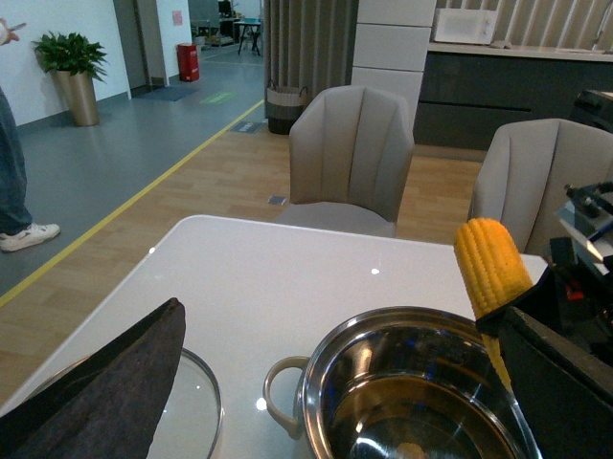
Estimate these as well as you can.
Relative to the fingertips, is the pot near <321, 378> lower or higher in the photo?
lower

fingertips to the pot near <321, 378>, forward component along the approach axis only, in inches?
6.3 inches

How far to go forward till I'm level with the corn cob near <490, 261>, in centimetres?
14.5 centimetres

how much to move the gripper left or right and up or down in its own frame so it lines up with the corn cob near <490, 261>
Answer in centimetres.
12.2 centimetres right and 8.1 centimetres down

